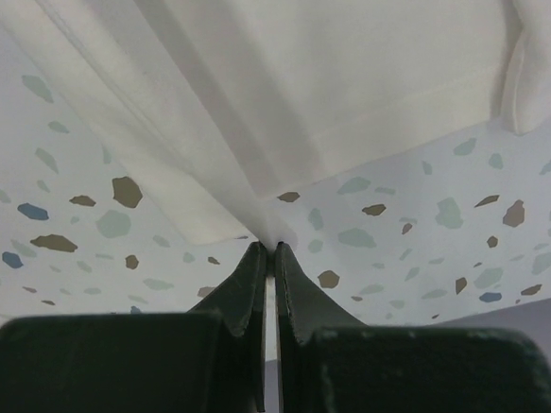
sensor-to-point <28, 283> distance	24.8 cm
depth reading for point <514, 146>	17.8 cm
point <293, 206> camera range	20.3 cm
point <360, 77>-to-point <382, 219> depth gap	5.5 cm
point <517, 57> range from camera	15.0 cm
point <345, 111> depth (from camera)	16.5 cm
point-to-point distance point <382, 219>–point <345, 111>	7.3 cm
